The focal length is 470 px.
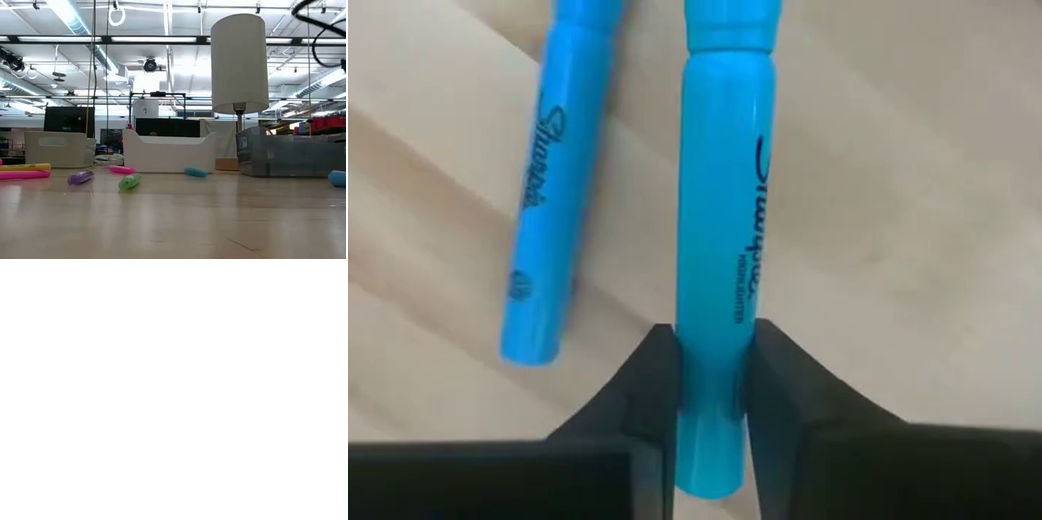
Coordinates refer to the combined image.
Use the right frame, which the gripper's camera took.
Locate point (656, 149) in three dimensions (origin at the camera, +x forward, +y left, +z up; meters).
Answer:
(0.134, 0.011, 0.032)

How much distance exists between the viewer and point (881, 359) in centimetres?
15.6

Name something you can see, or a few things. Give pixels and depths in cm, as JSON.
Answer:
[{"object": "light blue marker", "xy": [724, 217], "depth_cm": 8.7}]

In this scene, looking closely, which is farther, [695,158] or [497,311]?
[497,311]

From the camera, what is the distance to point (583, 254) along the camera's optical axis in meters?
0.144

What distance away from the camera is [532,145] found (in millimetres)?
117

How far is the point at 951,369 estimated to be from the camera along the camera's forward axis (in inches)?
6.20

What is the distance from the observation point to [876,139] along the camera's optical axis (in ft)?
0.440

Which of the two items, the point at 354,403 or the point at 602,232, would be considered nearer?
the point at 602,232

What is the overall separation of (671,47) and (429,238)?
0.094 m

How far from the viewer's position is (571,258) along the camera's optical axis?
0.426 feet

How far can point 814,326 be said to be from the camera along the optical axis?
15.2cm

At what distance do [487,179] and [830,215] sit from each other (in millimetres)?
102

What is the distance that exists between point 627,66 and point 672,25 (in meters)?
0.016

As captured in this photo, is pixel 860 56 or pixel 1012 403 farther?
pixel 1012 403

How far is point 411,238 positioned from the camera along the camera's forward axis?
14.2 centimetres

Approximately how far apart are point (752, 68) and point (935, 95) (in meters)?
0.074

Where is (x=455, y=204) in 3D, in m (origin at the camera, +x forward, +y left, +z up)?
(0.138, 0.074, 0.017)
